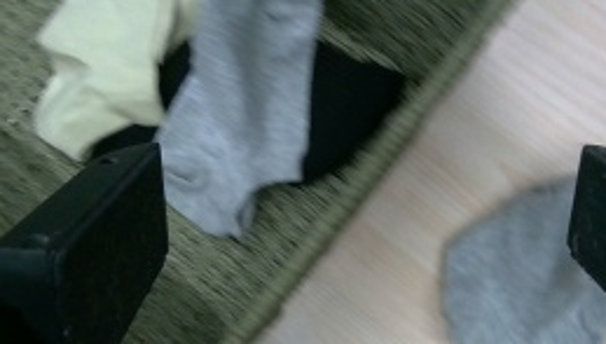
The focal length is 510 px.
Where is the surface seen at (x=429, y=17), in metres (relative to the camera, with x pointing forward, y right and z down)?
(0.271, 0.069, -0.085)

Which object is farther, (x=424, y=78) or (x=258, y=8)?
(x=424, y=78)

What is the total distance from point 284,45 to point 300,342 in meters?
0.159

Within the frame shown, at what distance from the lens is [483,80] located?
0.271 meters

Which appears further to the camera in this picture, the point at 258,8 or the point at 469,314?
the point at 469,314

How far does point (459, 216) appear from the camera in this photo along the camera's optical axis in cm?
27.2

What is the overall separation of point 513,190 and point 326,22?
5.40 inches

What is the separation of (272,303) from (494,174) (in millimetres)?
158

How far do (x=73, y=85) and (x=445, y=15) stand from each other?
7.95 inches

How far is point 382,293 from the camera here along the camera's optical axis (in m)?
0.277

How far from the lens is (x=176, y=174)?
0.271 metres

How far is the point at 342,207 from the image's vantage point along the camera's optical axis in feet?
0.534

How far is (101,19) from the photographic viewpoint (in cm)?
26.4

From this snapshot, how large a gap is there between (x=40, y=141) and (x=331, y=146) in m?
0.174

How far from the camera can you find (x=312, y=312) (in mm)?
283

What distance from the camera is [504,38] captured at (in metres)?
0.270

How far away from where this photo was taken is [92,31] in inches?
10.48

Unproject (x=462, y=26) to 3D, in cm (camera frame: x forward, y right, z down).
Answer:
(26.8, 8.6, -7.9)

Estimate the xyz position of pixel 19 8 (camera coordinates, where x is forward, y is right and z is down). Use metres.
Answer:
(0.307, -0.171, -0.099)

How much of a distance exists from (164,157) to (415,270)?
0.145 m
